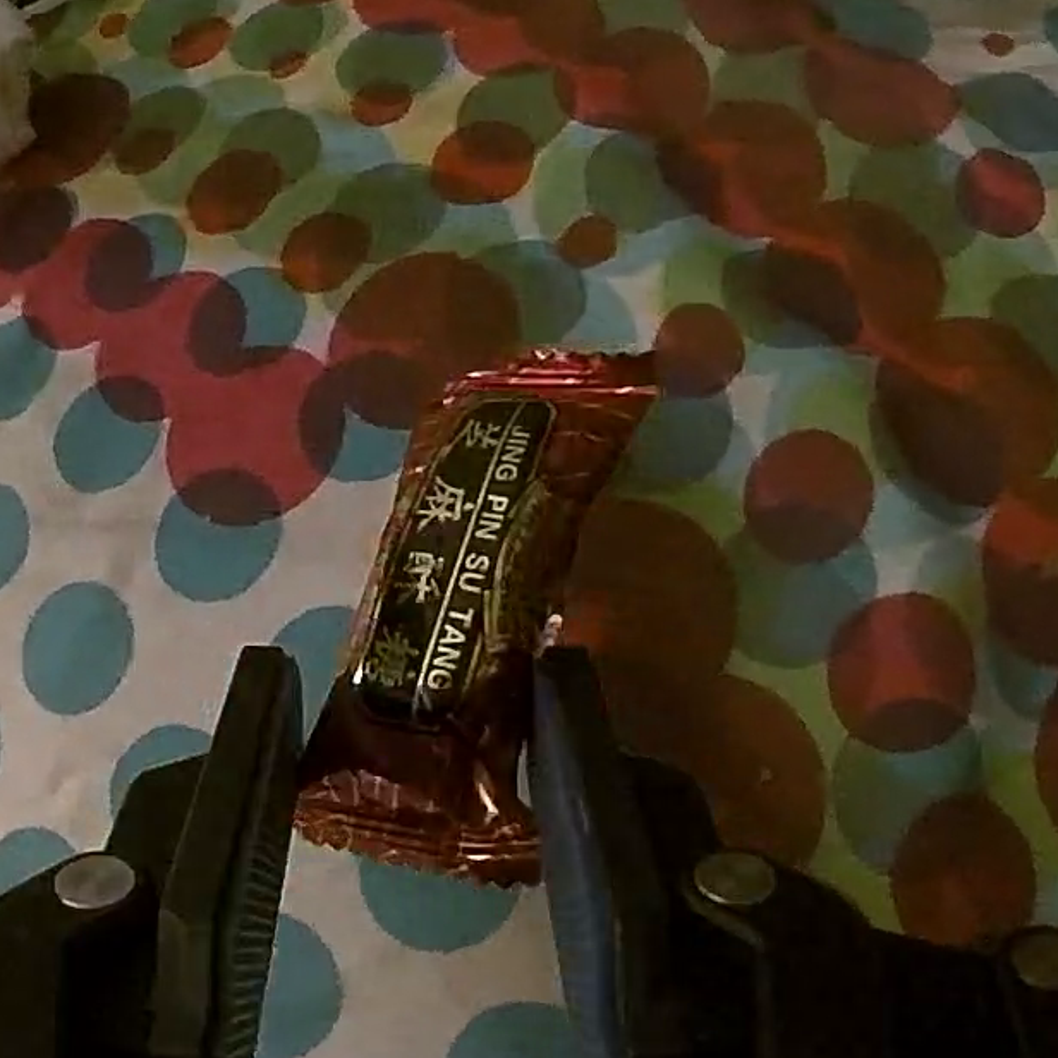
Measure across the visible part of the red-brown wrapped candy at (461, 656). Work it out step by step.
Actual span ≈ 6.6 cm
Endpoints: (408, 868), (538, 350)
Apparent span = sqrt((538 - 408)^2 + (868 - 350)^2) = 534 px
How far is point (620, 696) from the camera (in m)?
0.144
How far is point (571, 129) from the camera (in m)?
0.192
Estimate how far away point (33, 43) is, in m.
0.261
